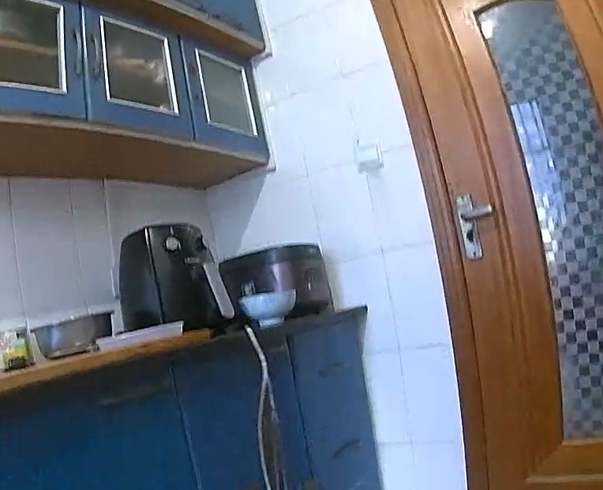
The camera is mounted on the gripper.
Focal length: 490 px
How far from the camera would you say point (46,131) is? 0.99 m
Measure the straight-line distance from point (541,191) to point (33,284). 1.40 m
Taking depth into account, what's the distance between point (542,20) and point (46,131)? 1.38 m
